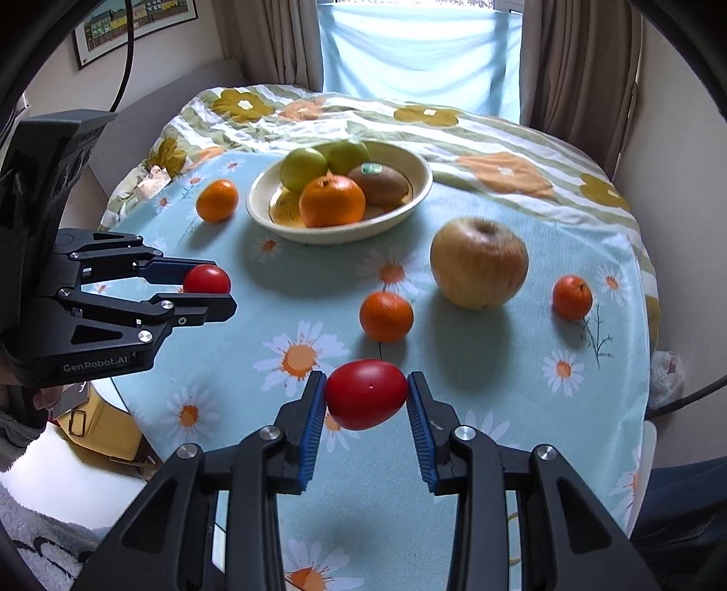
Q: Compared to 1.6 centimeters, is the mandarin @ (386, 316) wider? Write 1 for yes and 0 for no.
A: 1
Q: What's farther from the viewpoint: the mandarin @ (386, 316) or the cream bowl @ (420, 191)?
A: cream bowl
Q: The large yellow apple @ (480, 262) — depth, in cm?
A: 16.1
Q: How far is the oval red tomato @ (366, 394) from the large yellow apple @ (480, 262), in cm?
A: 11.1
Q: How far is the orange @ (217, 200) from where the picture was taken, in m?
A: 0.272
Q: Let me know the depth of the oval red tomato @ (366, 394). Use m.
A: 0.100
